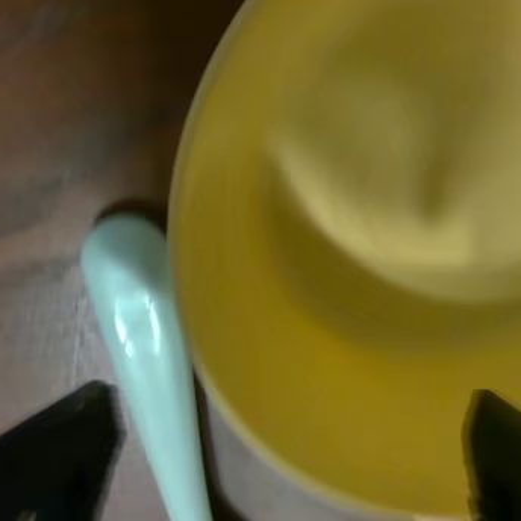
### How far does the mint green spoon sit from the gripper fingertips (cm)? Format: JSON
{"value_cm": 5.7}

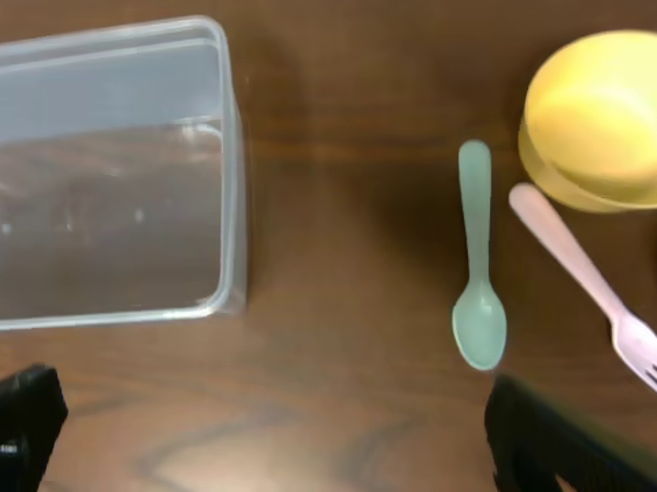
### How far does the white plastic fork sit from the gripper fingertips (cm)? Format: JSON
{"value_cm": 29.2}

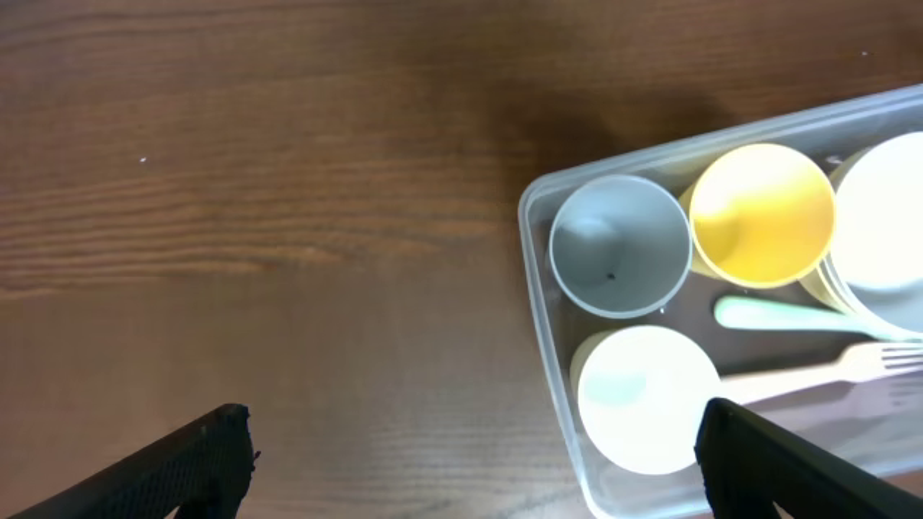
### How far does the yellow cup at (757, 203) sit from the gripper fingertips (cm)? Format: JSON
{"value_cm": 25.7}

